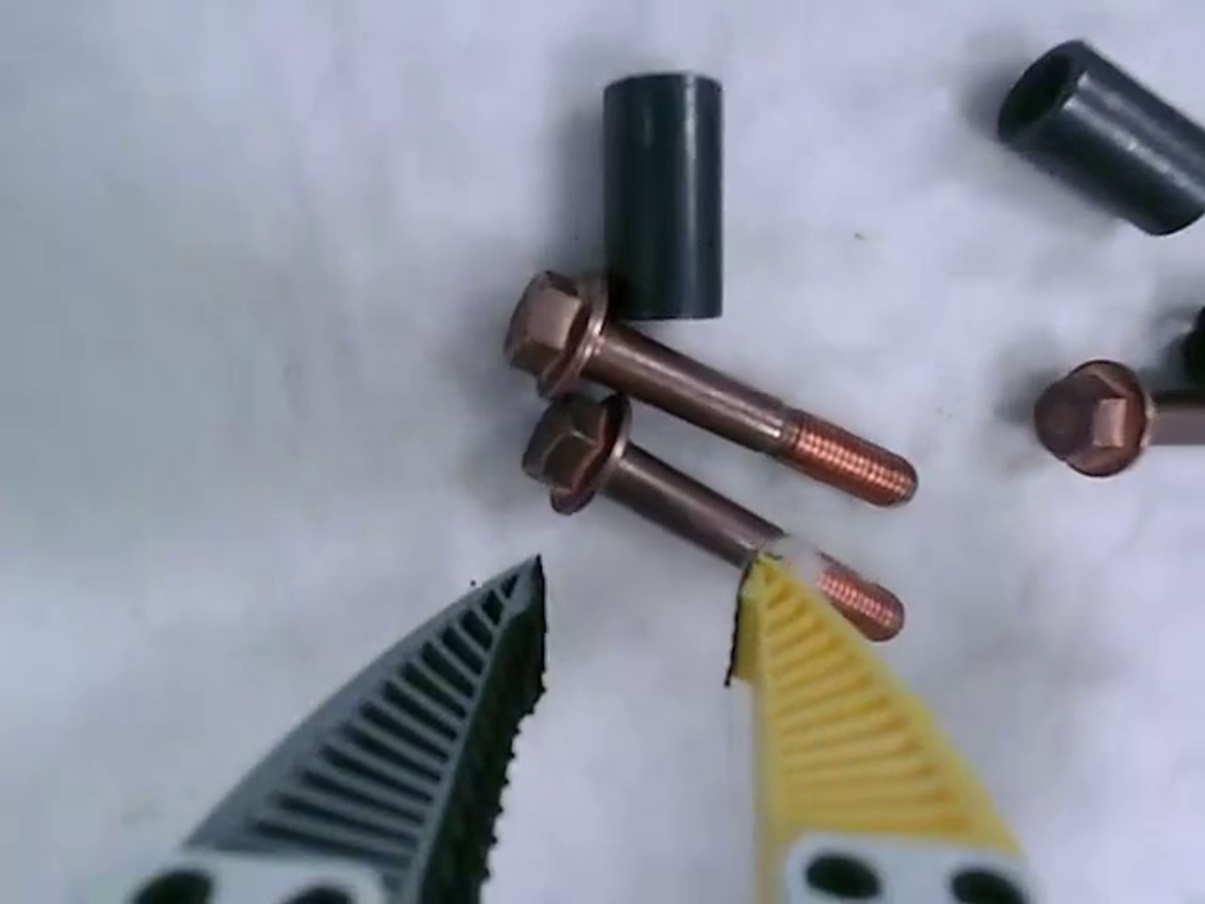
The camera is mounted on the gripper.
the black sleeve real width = 1.8 cm
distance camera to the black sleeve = 12.7 cm
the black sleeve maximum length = 3.6 cm
